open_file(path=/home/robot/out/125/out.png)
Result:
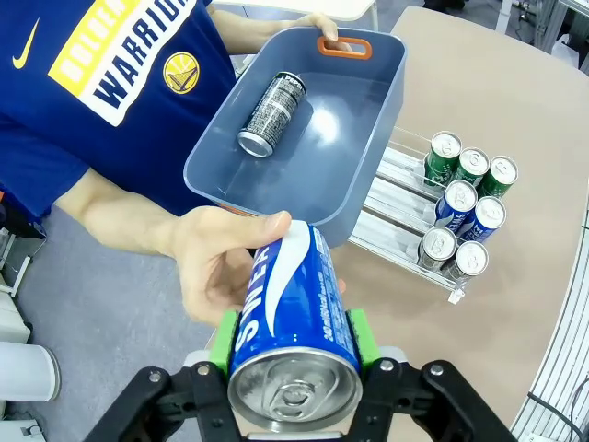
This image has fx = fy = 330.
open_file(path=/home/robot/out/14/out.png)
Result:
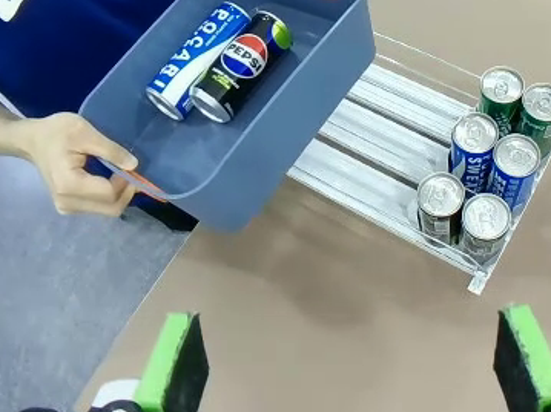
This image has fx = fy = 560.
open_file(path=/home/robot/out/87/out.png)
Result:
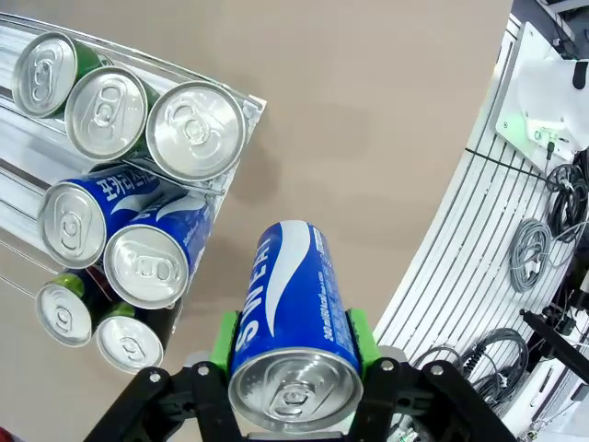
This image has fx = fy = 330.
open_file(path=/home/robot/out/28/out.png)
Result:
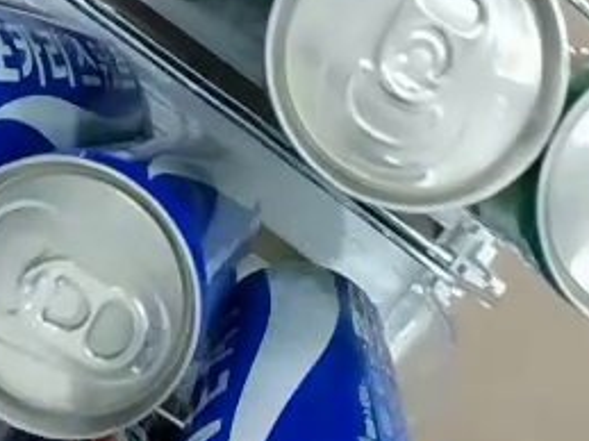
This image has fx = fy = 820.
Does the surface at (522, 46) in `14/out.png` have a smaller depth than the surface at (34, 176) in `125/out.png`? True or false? false
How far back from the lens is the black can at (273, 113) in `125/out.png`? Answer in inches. 17.8
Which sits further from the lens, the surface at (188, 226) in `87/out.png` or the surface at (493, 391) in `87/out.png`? surface at (493, 391) in `87/out.png`
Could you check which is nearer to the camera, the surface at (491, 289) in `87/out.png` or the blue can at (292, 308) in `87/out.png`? blue can at (292, 308) in `87/out.png`
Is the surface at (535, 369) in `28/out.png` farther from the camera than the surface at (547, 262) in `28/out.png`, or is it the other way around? surface at (535, 369) in `28/out.png`
